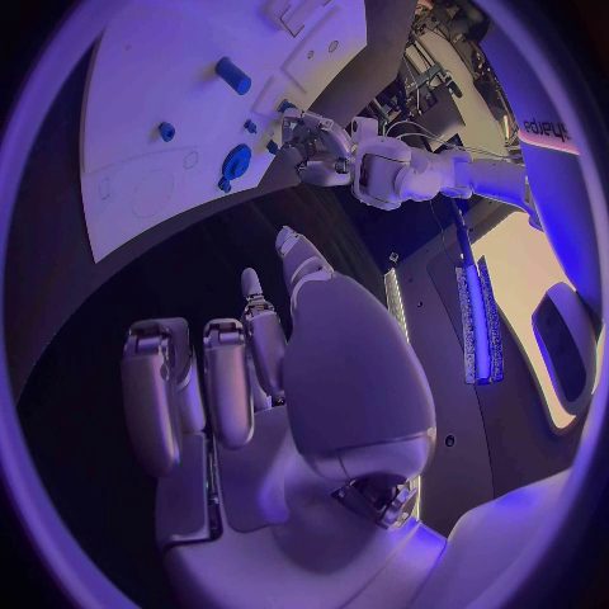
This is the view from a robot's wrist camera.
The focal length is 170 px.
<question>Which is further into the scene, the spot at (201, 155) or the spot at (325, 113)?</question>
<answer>the spot at (325, 113)</answer>
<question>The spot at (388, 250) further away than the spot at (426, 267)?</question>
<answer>yes</answer>
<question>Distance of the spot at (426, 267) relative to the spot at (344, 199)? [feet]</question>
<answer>approx. 5.1 feet</answer>
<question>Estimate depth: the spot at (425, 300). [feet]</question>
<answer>approx. 5.7 feet</answer>
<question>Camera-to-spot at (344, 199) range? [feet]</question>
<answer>approx. 8.4 feet</answer>
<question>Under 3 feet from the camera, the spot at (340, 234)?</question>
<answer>no</answer>
